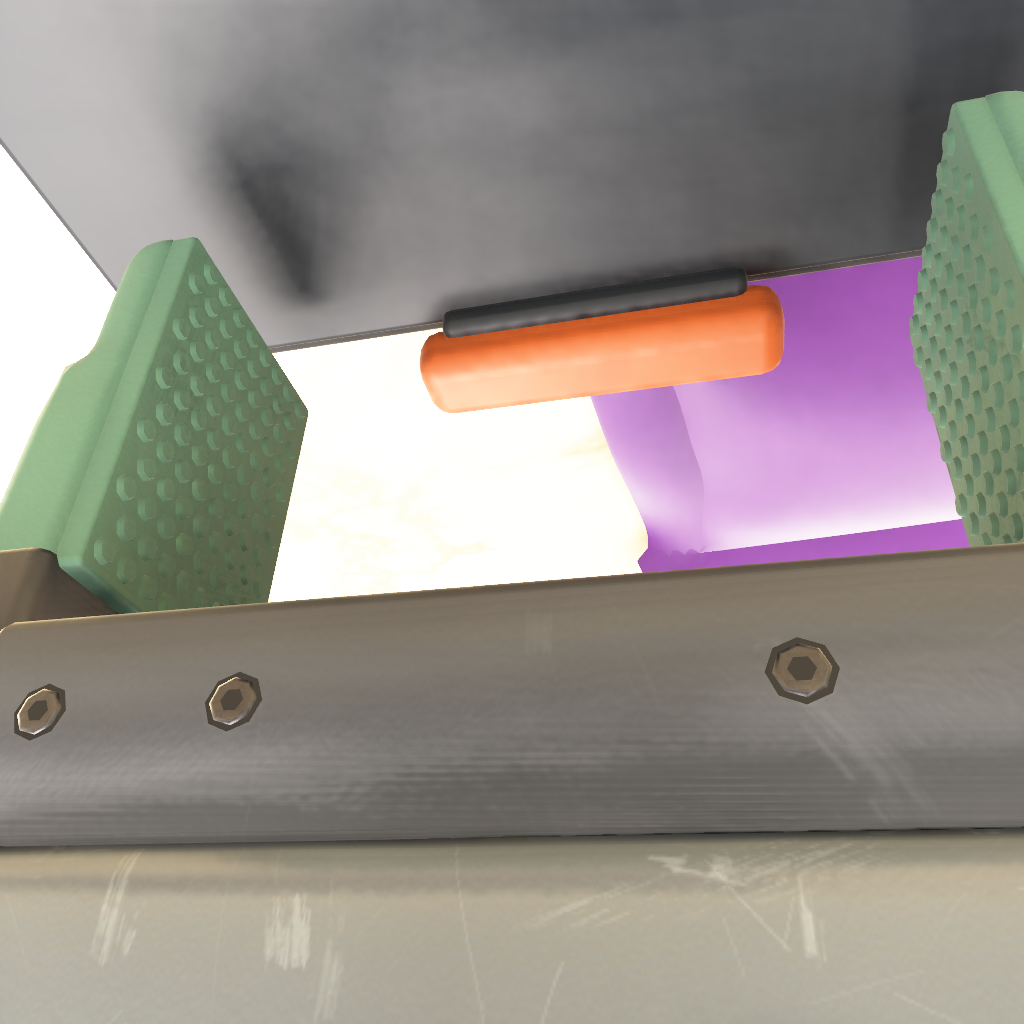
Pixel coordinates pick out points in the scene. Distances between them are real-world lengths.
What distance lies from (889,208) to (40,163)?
4.85 inches

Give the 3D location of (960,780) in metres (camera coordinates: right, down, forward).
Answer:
(0.028, 0.017, 0.056)

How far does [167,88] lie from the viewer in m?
0.119

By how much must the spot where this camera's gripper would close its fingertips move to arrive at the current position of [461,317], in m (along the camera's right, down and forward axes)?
(-0.016, 0.000, 0.021)

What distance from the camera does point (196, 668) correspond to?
0.241 feet

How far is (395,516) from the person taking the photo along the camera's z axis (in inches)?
10.37

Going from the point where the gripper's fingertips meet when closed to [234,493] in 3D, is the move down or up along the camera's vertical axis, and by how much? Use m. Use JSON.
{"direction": "down", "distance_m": 0.030}

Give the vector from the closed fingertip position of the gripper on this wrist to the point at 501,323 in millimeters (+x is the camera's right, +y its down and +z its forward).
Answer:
(-10, 1, 20)

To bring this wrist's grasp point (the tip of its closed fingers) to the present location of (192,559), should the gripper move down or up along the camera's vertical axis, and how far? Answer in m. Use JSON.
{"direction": "down", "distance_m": 0.038}

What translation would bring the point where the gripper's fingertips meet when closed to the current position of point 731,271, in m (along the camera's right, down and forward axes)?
(0.026, -0.005, 0.013)

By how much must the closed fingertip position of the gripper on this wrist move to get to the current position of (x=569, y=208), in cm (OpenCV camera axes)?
(0.1, -1.3, 0.5)

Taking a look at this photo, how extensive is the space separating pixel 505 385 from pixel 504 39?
0.053m

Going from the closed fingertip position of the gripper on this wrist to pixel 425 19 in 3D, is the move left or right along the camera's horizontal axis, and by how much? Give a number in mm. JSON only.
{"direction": "left", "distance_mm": 18}

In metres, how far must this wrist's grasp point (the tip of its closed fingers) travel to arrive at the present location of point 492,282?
0.021

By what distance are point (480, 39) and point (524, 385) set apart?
0.053 m

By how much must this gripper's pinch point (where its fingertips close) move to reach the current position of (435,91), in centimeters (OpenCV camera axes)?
(-1.8, -2.3, -0.9)

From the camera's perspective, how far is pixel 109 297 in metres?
0.196

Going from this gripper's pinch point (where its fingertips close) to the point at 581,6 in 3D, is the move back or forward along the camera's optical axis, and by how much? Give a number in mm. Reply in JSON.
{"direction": "back", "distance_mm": 19}

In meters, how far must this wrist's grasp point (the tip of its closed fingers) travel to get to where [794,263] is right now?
0.039

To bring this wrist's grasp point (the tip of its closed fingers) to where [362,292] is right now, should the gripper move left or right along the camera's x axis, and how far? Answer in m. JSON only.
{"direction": "left", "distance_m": 0.032}
